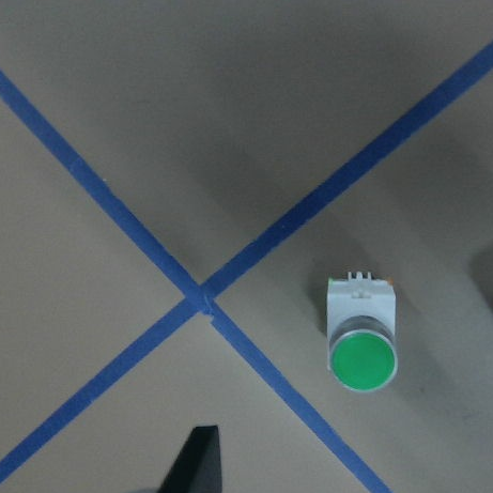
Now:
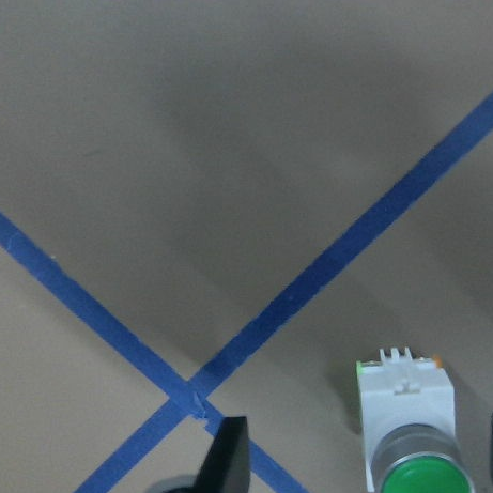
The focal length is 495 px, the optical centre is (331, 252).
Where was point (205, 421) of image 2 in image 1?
[211, 317]
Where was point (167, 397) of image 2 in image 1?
[183, 296]
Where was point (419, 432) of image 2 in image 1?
[365, 320]
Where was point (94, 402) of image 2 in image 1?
[128, 296]
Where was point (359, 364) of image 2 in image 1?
[331, 279]
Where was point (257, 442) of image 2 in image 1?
[250, 337]
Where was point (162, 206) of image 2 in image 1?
[190, 148]
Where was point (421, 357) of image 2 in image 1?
[378, 279]
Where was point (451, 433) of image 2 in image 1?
[390, 326]
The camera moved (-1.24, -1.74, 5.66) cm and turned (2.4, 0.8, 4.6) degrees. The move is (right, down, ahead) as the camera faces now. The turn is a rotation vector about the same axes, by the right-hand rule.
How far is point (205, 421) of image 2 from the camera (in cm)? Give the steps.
Match in image 1: (211, 317)
Lens distortion: small
With the camera's turn undone = (211, 317) rotated by (-2.4, -0.8, -4.6) degrees = (209, 348)
Disparity in y = 348 - 421 = -73 px
Pixels from centre = 348 - 252 = 96 px
Depth = (focal length * move down - pixels from centre * move ahead) / disparity = (495 * (-1.74) - 96 * 5.66) / (-73) = (-861.3 - 543.36) / (-73) = -1404.66 / (-73) = 19.2 cm
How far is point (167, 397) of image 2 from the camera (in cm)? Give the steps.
Match in image 1: (183, 296)
Lens distortion: small
With the camera's turn undone = (183, 296) rotated by (-2.4, -0.8, -4.6) degrees = (180, 329)
Disparity in y = 329 - 397 = -68 px
Pixels from centre = 329 - 252 = 77 px
Depth = (focal length * move down - pixels from centre * move ahead) / disparity = (495 * (-1.74) - 77 * 5.66) / (-68) = (-861.3 - 435.82) / (-68) = -1297.12 / (-68) = 19.1 cm
